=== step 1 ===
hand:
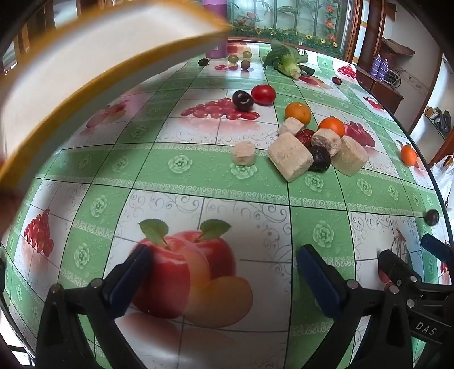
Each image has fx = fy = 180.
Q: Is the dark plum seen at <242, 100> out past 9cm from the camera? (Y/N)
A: Y
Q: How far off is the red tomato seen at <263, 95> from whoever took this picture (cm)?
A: 19.3cm
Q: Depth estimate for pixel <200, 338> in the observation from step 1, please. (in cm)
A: 8.1cm
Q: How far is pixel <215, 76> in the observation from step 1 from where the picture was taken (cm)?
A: 27.6cm
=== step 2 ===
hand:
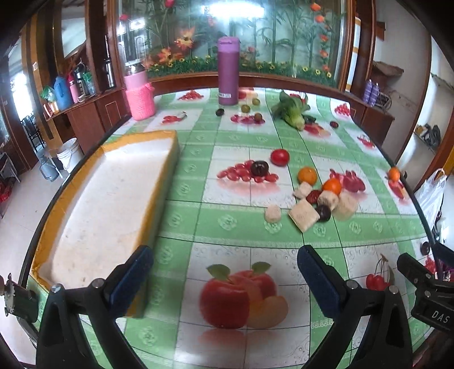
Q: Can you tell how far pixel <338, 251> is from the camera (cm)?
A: 18.2cm
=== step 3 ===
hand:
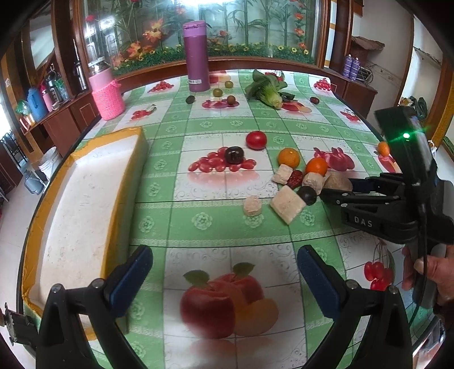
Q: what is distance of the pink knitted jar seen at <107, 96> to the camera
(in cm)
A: 32.2cm
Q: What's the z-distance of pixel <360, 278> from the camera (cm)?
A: 13.8cm
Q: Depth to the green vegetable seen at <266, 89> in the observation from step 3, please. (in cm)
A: 34.5cm
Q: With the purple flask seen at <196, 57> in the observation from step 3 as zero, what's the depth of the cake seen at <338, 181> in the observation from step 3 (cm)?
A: -16.3cm
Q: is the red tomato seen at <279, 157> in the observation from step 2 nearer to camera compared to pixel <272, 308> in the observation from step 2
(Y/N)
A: N
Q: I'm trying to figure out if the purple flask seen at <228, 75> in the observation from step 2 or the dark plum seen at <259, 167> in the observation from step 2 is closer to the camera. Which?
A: The dark plum
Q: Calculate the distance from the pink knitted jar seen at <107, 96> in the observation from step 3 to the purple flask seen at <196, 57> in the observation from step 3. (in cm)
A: 25.3cm
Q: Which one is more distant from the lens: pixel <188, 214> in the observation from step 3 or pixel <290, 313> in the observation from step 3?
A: Pixel <188, 214> in the observation from step 3
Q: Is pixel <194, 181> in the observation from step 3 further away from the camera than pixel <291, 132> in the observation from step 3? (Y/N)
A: N
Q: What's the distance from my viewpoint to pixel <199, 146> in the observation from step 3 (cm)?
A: 27.2cm
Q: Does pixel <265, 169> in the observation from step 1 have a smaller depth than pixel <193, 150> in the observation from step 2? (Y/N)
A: Y
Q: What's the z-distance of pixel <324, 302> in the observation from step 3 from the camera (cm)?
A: 6.4cm
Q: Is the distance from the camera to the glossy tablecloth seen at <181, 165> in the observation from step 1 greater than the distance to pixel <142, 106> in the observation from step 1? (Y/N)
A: N
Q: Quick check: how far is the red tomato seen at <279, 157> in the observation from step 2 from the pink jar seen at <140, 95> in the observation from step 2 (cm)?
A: 39.8cm
